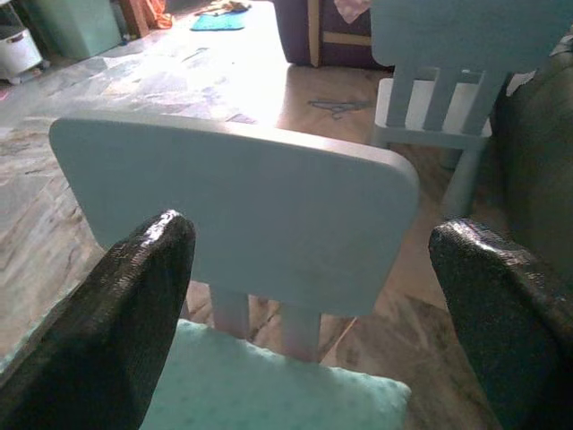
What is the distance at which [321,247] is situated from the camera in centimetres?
35.3

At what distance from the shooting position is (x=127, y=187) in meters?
0.387

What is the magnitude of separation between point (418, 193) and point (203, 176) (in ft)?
0.645

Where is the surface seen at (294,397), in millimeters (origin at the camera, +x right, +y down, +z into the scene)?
(6, 182, 346)

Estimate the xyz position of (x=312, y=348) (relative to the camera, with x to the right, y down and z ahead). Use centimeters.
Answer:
(2.9, 16.9, 43.5)

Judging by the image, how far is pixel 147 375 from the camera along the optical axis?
0.074 m

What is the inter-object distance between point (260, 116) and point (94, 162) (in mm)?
1260

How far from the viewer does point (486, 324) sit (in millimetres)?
77

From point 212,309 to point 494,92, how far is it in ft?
2.584

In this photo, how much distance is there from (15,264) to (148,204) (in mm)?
980

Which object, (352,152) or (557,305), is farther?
(352,152)

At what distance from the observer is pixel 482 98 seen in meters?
0.853

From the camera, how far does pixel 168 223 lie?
0.290ft

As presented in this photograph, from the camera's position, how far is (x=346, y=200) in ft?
1.034

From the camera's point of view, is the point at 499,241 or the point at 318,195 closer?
the point at 499,241

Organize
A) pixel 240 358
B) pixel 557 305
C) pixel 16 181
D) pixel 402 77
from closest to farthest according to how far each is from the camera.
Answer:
pixel 557 305 < pixel 240 358 < pixel 402 77 < pixel 16 181

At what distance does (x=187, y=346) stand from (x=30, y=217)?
1137 millimetres

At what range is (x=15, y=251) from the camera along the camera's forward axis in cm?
112.1

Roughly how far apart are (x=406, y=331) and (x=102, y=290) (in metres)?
0.921

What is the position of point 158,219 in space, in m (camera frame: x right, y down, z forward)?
(-0.032, 0.003, 0.089)

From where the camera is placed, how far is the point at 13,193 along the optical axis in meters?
1.319

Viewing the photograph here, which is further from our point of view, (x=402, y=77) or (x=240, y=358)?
(x=402, y=77)

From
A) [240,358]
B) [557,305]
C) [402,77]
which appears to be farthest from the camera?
[402,77]
